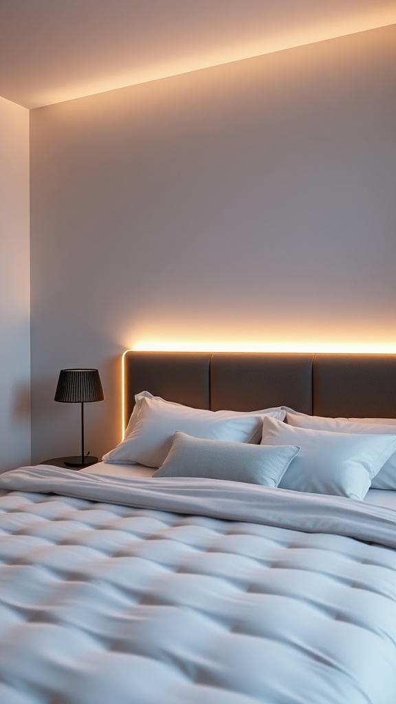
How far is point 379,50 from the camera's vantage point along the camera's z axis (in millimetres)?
2984

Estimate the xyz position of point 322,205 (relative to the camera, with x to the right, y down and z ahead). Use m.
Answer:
(0.65, -0.77, 3.14)

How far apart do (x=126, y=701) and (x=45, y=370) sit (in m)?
3.16

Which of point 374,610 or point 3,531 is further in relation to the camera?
point 3,531

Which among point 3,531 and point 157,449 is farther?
point 157,449

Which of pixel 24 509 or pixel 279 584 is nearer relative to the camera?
pixel 279 584

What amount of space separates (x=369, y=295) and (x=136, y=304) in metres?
1.43

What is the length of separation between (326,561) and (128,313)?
92.5 inches

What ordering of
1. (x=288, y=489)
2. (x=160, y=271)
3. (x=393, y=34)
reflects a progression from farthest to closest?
(x=160, y=271), (x=393, y=34), (x=288, y=489)

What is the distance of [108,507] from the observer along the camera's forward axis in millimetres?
2270

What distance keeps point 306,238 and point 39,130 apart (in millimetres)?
2081

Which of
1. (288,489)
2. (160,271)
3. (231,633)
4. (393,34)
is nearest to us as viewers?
(231,633)

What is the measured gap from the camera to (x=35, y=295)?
13.5 feet

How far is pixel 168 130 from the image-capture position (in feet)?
11.8

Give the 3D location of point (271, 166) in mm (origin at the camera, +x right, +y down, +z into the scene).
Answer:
(401, -1015, 3270)

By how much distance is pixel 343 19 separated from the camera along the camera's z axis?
9.50 feet

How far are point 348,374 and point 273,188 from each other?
3.64 feet

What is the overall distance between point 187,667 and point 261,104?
9.56ft

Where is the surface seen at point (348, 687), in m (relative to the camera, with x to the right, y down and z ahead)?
(0.30, 0.66, 1.17)

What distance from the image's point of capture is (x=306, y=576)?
1604 mm

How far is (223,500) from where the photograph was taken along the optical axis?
2.15 meters

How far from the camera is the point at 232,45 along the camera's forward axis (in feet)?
10.3

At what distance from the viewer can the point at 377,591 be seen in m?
1.55
